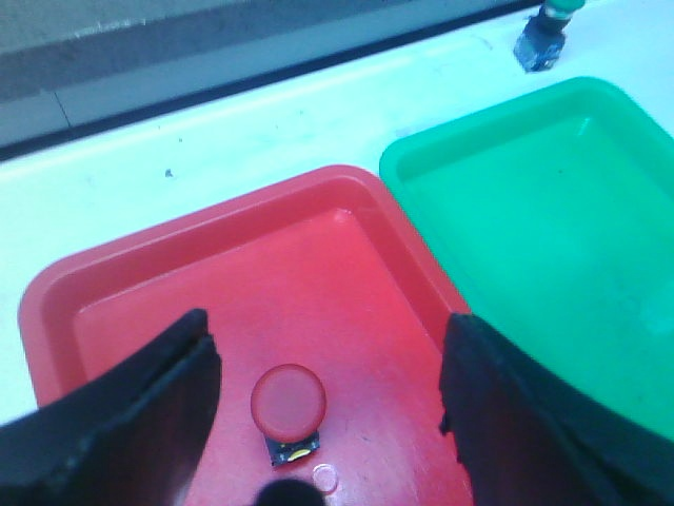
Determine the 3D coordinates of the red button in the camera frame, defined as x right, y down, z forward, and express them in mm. (-25, 84, 262)
